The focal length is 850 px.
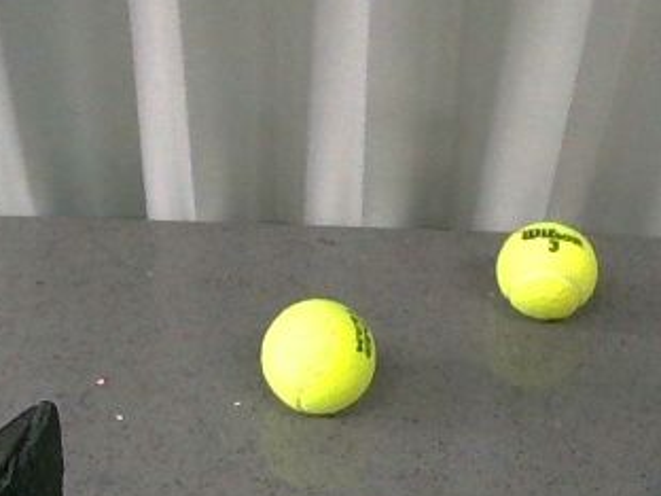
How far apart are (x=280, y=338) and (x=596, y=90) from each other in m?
0.341

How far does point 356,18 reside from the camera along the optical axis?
0.610 m

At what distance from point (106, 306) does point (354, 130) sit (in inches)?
9.06

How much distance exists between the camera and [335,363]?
476 mm

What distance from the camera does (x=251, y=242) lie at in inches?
26.75

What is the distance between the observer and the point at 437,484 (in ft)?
1.519

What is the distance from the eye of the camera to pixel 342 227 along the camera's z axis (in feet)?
2.326

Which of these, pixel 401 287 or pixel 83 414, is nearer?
pixel 83 414

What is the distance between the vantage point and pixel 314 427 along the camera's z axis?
496 millimetres

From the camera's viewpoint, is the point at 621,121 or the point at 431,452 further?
the point at 621,121

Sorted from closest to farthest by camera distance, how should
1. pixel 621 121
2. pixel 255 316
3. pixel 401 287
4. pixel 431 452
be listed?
1. pixel 431 452
2. pixel 255 316
3. pixel 401 287
4. pixel 621 121

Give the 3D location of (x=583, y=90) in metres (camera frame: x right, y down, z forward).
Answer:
(0.194, -0.121, 0.652)

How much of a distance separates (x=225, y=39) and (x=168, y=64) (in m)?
0.047

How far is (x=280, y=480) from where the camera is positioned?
0.459 m

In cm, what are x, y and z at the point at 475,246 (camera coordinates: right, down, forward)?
(11.9, -0.1, 69.6)

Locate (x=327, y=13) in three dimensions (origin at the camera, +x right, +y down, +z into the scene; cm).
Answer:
(-0.2, -17.1, 62.0)

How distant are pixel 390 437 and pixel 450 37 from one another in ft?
1.048

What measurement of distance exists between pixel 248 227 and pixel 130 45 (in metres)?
0.171

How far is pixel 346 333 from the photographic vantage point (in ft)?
1.584

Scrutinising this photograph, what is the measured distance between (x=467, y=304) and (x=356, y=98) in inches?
6.90

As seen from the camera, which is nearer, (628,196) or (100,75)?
(100,75)

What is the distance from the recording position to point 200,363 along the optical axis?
540 mm

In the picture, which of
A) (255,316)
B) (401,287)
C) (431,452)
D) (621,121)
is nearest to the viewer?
(431,452)
